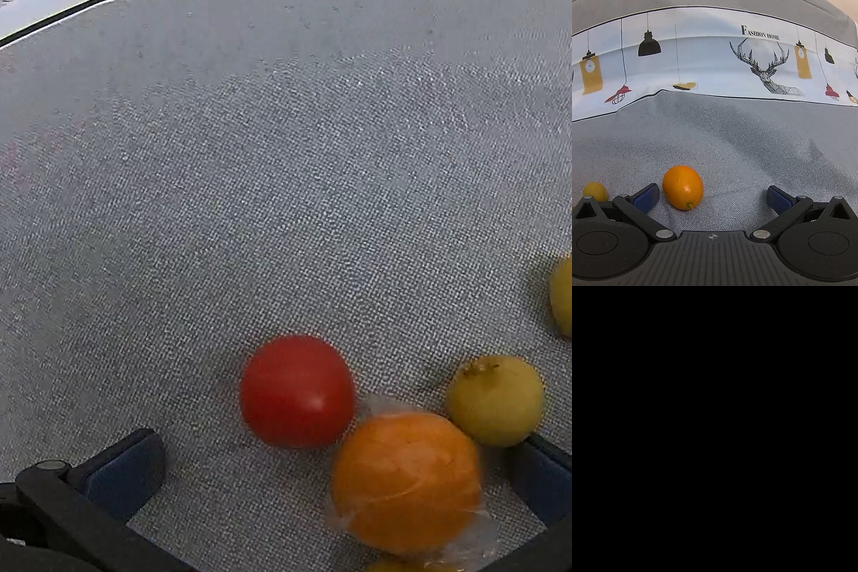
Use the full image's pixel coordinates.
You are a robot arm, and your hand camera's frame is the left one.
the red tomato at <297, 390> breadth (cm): 3.0
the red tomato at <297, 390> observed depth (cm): 12.7
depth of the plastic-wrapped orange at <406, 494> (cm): 11.3
